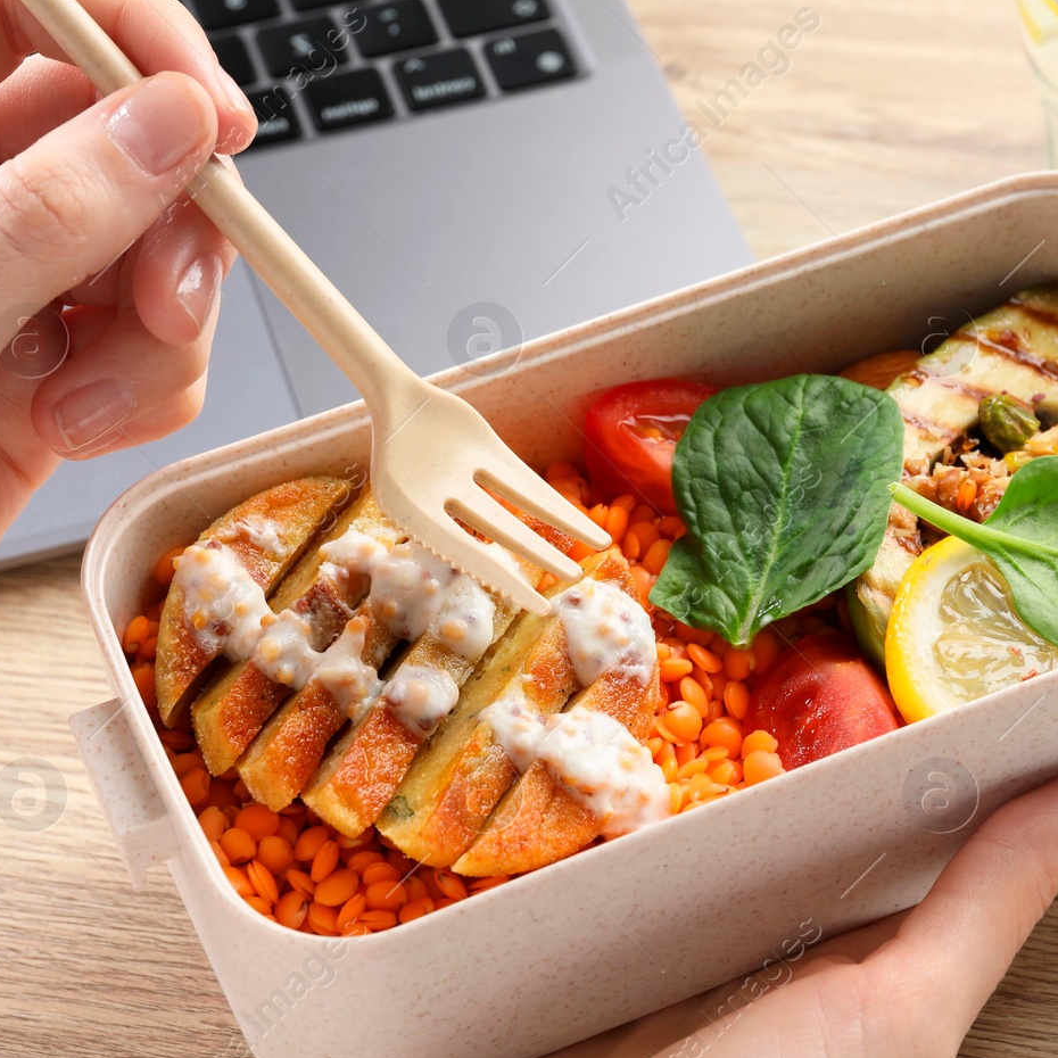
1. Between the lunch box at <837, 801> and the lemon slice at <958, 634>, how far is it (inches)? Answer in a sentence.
Taking depth into account, the lemon slice at <958, 634> and the lunch box at <837, 801> are 1.7 in apart.
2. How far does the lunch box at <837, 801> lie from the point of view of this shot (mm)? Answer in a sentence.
Along the camera's viewing axis, the lunch box at <837, 801> is 349 mm out.
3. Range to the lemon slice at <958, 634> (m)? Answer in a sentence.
From the viewpoint of this photo, the lemon slice at <958, 634> is 0.377 m away.
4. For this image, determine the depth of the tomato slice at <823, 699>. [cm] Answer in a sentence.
The tomato slice at <823, 699> has a depth from the camera of 37.4 cm.
